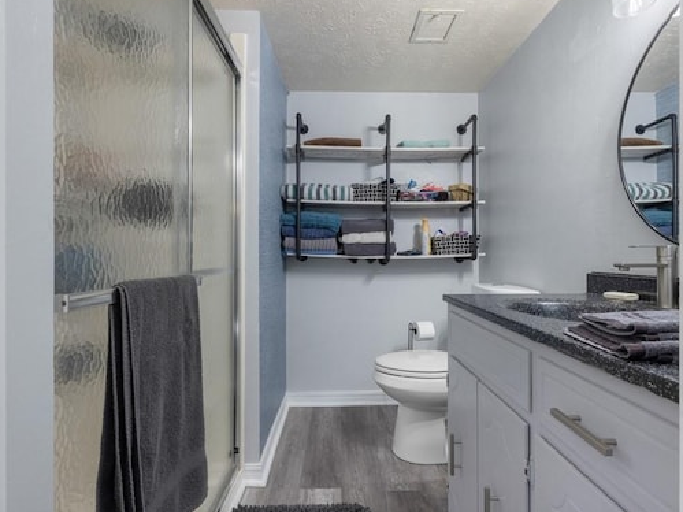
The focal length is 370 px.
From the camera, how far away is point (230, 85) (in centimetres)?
163

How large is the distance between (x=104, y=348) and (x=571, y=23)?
2.01 meters

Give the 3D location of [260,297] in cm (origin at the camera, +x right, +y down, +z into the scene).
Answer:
(-37, 19, 175)

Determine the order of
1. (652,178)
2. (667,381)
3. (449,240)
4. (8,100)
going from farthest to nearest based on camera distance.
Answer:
1. (449,240)
2. (652,178)
3. (667,381)
4. (8,100)

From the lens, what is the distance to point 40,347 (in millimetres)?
416

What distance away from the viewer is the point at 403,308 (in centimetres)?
252

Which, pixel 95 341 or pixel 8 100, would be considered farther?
pixel 95 341

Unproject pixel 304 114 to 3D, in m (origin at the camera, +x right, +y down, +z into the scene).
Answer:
(-0.25, -0.96, 2.51)

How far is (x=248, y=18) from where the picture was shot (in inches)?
67.6

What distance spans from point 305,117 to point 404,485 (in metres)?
2.18

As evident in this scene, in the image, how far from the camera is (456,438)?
127cm

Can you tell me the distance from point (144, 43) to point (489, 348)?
1.17 metres

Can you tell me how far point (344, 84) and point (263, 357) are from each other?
175cm

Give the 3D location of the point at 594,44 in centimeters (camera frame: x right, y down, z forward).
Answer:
(98, -82, 142)

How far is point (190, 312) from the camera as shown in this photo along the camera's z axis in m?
0.99

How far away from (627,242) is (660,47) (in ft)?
2.05

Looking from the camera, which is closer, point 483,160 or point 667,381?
point 667,381

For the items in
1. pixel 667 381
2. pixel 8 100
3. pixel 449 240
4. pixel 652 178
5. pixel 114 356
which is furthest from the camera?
pixel 449 240

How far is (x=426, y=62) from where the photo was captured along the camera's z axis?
2134 millimetres

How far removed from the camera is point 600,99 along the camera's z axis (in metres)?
1.41

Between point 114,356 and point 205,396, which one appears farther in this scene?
point 205,396

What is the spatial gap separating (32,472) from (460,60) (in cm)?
242

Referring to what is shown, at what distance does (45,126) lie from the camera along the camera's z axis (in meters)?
0.43
